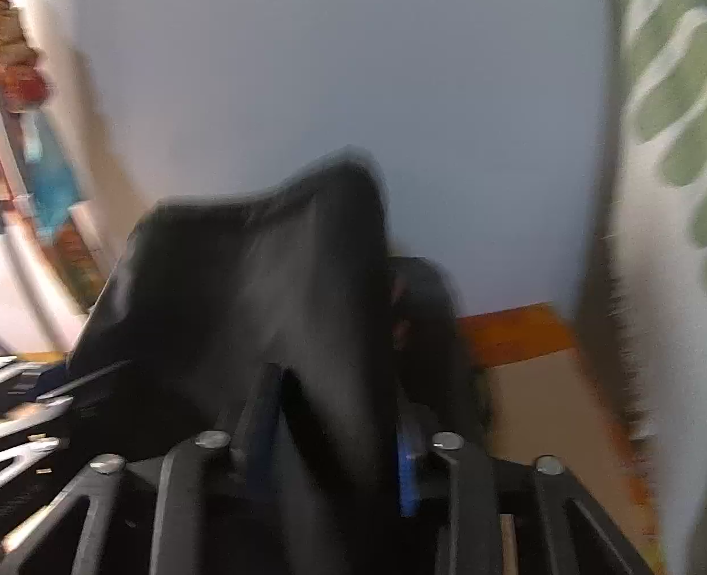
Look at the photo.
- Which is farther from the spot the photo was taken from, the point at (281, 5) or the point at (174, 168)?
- The point at (174, 168)
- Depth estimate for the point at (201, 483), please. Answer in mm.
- Approximately 62 millimeters
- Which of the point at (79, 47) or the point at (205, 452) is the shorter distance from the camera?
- The point at (205, 452)
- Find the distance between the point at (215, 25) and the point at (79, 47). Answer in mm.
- Approximately 128 millimeters
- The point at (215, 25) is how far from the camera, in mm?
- Approximately 191 millimeters
